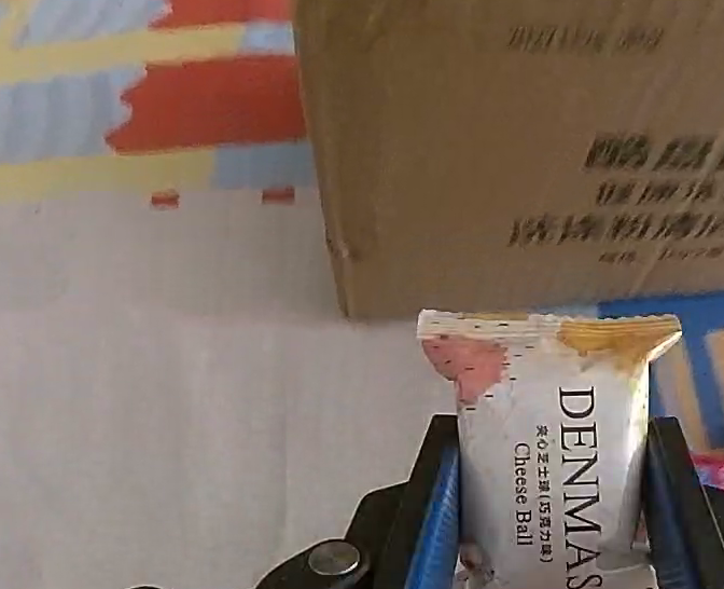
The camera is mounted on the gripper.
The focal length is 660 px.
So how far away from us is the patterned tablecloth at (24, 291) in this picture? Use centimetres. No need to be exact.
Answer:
26 centimetres
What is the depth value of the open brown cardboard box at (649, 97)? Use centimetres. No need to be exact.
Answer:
13 centimetres
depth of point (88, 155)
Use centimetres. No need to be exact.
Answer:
29 centimetres
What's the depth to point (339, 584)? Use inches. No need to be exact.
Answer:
3 inches
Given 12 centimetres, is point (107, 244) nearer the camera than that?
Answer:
nope
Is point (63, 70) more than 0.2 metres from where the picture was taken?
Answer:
yep
